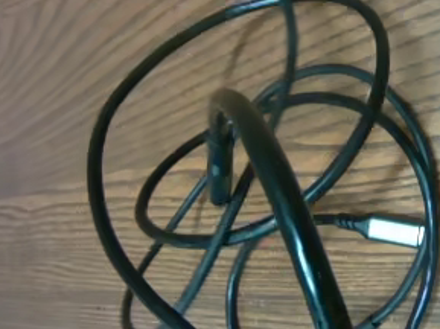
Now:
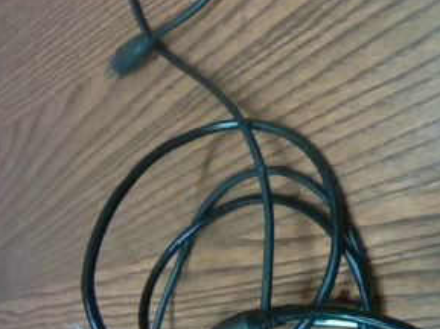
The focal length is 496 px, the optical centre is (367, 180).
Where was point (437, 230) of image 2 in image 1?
out of view
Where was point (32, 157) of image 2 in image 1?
[55, 42]
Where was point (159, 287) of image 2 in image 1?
[188, 190]
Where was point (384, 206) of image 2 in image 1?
out of view
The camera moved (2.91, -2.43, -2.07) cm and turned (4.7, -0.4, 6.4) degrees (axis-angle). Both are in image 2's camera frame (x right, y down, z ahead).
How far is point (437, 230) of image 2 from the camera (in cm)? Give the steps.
Match in image 1: out of view, so can't triangulate
Estimated depth ≈ 19.8 cm
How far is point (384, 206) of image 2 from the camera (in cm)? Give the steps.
Match in image 1: out of view, so can't triangulate
Estimated depth ≈ 20.9 cm
